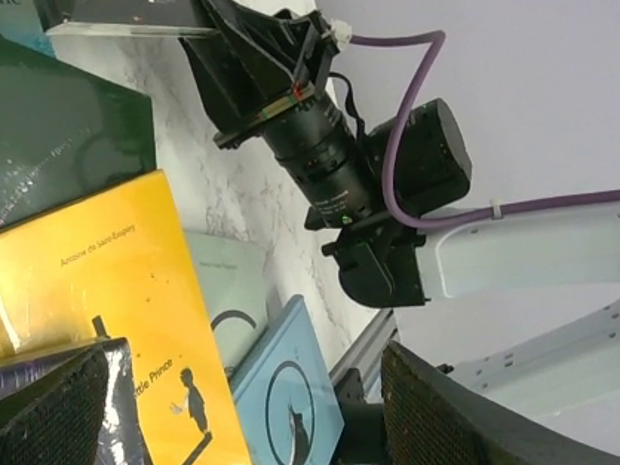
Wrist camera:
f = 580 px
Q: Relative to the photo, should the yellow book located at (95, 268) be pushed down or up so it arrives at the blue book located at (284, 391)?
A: Down.
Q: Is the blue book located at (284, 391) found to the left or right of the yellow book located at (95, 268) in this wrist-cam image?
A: Right.
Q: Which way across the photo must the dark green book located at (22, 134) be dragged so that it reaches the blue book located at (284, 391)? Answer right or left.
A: Right.
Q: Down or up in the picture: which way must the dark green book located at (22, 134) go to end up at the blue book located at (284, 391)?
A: Down.
